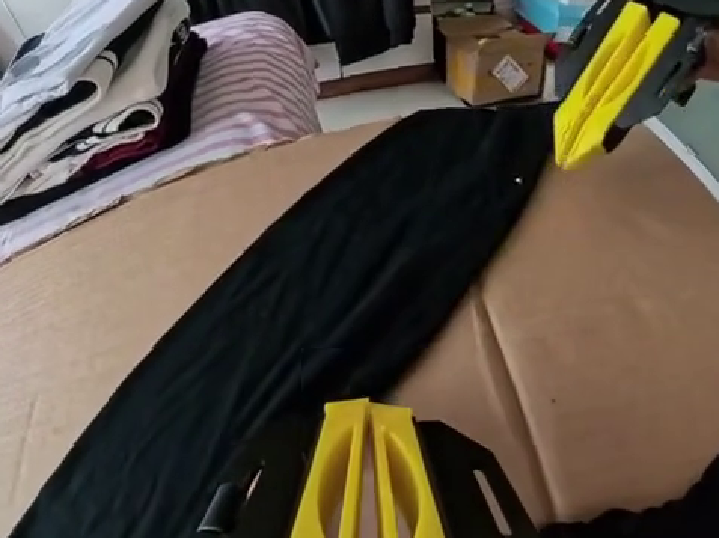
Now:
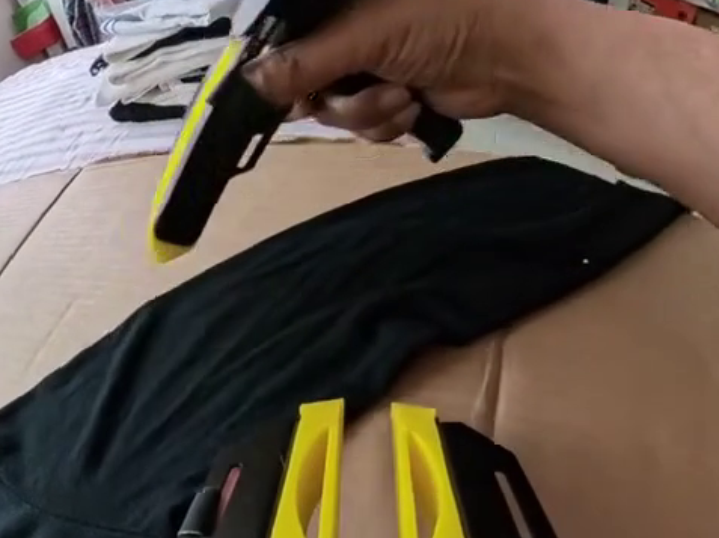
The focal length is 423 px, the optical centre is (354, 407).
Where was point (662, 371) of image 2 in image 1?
[616, 245]
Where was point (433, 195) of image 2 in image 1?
[356, 175]
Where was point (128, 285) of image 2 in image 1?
[90, 361]
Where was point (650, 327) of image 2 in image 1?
[589, 214]
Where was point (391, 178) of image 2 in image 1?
[313, 172]
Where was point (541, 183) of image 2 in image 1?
[440, 129]
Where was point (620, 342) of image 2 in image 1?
[572, 235]
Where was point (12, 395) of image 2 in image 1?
[13, 520]
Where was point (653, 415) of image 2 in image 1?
[627, 282]
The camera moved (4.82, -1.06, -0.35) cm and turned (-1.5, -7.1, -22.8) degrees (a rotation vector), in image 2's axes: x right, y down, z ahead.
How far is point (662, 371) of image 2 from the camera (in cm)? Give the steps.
Match in image 1: (616, 245)
Lens distortion: too large to triangulate
Depth ≈ 22.3 cm
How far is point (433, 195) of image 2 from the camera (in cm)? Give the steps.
Match in image 1: (356, 175)
Lens distortion: too large to triangulate
Depth ≈ 29.6 cm
